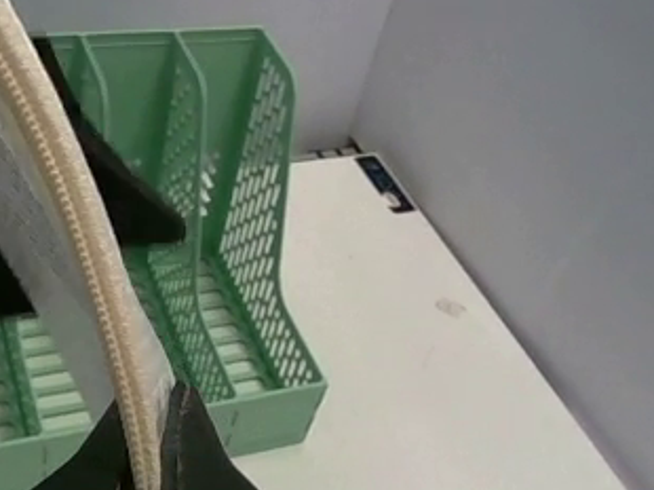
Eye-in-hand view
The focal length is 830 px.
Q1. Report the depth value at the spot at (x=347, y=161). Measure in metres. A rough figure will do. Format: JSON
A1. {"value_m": 1.10}

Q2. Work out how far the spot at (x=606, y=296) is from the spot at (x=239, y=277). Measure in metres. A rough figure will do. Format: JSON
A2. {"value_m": 0.36}

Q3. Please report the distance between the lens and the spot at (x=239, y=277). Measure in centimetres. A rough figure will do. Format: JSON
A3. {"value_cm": 85}

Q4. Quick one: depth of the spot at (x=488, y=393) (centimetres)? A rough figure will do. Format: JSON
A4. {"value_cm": 87}

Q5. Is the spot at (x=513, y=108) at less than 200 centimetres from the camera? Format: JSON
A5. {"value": true}

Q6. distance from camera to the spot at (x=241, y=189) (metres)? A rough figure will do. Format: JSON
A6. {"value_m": 0.82}

